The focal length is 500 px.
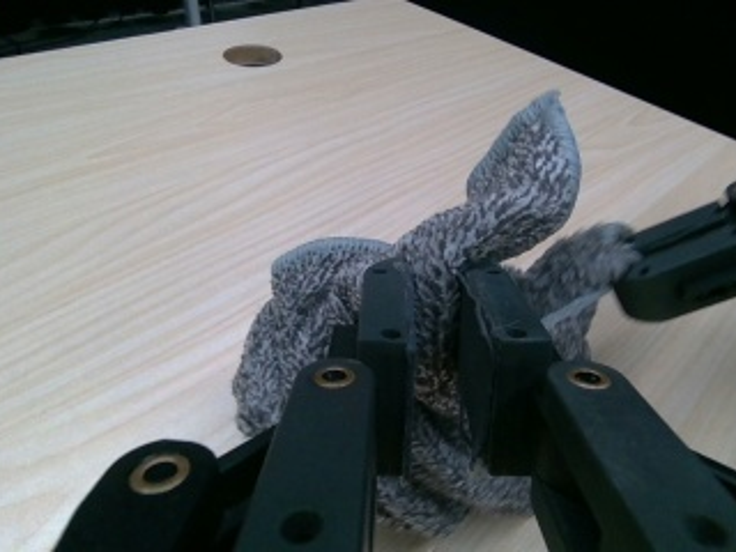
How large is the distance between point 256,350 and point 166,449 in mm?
103

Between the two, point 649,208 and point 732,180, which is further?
point 732,180

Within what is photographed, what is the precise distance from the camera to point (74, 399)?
19.4 cm

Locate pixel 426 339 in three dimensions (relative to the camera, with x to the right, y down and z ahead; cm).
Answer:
(1.4, 1.5, 11.7)

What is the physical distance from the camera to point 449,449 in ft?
0.399

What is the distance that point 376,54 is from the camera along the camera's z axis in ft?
1.523

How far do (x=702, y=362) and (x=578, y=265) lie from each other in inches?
5.26

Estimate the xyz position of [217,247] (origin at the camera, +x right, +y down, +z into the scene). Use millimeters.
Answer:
(-77, -15, 260)

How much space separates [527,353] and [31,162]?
324mm

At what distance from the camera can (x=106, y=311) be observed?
0.225m

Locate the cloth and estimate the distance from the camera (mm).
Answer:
[442, 286], 118 mm

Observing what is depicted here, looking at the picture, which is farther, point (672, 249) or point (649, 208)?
point (649, 208)

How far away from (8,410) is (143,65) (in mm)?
312

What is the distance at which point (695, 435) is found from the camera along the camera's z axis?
7.92 inches

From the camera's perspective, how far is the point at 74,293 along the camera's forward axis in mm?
231

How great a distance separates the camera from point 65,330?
21.7 cm

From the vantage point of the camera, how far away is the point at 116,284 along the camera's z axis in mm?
237

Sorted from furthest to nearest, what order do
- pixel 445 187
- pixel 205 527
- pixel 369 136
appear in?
pixel 369 136
pixel 445 187
pixel 205 527
